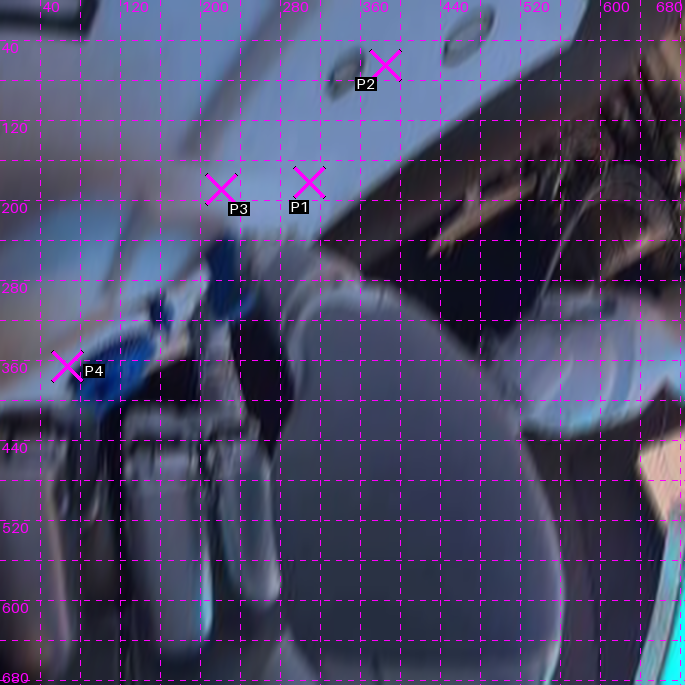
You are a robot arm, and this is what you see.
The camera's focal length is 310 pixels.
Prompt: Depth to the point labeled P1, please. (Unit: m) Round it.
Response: About 0.13 meters from the camera.

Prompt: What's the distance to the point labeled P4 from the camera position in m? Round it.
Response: I'd say 0.12 meters.

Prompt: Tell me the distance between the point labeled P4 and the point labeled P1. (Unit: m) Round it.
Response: Roughly 0.15 meters.

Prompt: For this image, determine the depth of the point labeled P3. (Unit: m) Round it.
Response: Roughly 0.10 meters.

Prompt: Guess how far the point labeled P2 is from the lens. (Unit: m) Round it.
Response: Looks like 0.08 meters.

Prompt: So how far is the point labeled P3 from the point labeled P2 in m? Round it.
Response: They're about 0.06 meters apart.

